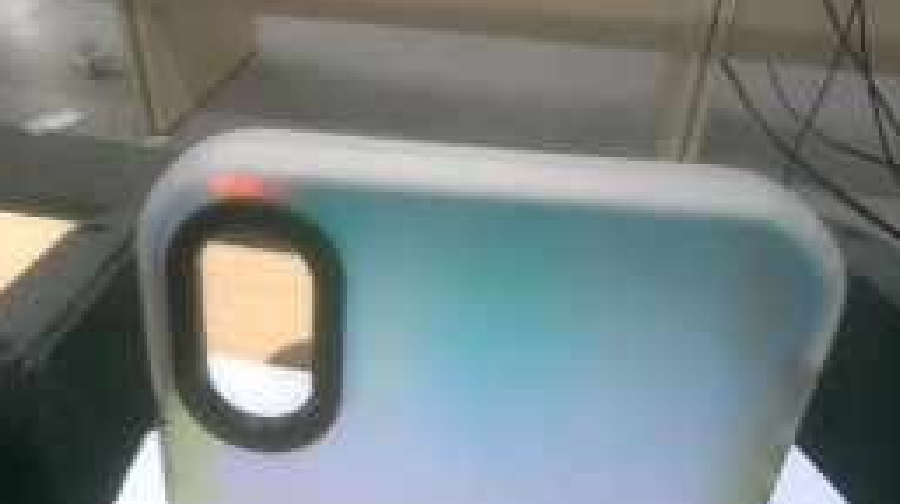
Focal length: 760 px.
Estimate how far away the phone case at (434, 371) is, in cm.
8.0
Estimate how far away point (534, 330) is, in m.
0.078
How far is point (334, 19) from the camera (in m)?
1.581
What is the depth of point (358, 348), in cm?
8.0
